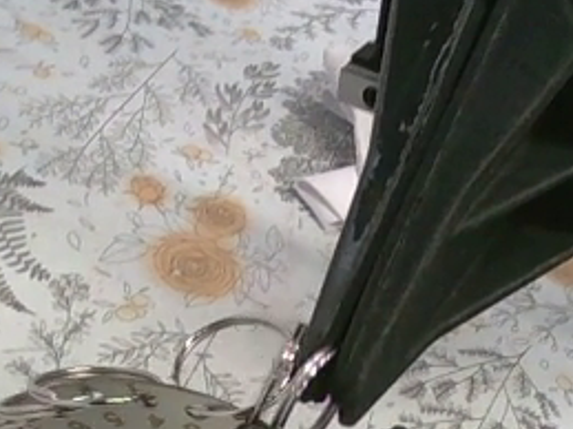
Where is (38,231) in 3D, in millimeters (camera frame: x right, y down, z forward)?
(-114, 9, 406)

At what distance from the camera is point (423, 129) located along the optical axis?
0.144m

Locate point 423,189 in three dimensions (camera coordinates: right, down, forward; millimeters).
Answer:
(23, -4, 142)

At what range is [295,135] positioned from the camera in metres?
0.522

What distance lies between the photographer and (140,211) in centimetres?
43.6

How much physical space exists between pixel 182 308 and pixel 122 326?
0.097 feet

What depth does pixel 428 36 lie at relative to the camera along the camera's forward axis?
0.150 m

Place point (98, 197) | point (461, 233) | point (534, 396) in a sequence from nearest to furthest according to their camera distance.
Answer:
point (461, 233), point (534, 396), point (98, 197)

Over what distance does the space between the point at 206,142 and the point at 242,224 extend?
6.6 cm

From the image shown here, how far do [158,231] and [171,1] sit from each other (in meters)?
0.229

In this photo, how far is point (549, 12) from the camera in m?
0.142

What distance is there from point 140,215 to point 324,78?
19.7 cm

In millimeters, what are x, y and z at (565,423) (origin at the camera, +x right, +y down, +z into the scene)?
(135, 100, 400)

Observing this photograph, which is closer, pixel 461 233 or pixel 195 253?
pixel 461 233

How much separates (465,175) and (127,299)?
27.0 cm

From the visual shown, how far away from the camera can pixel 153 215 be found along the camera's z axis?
0.435 meters

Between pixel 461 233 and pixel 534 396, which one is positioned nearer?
pixel 461 233

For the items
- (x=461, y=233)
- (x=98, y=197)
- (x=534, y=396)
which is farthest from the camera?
(x=98, y=197)

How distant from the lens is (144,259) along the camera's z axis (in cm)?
41.0

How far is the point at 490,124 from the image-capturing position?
143 mm

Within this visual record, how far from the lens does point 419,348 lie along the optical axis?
157 mm

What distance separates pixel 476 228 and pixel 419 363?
255 millimetres
